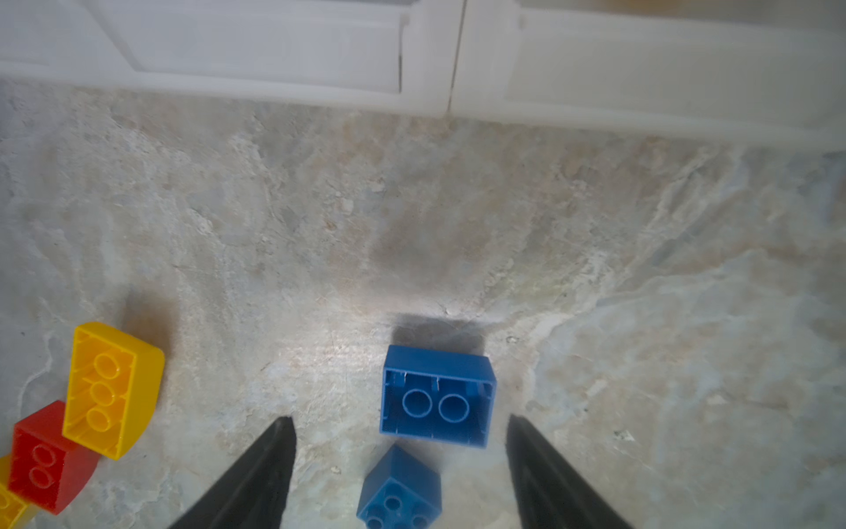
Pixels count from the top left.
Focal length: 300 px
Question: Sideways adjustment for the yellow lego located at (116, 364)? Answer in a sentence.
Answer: The lateral move that lines the hand up with the yellow lego located at (116, 364) is 14 cm to the left.

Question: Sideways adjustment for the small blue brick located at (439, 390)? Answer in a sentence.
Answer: The lateral move that lines the hand up with the small blue brick located at (439, 390) is 2 cm to the right.

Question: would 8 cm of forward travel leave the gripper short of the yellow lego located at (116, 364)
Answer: no

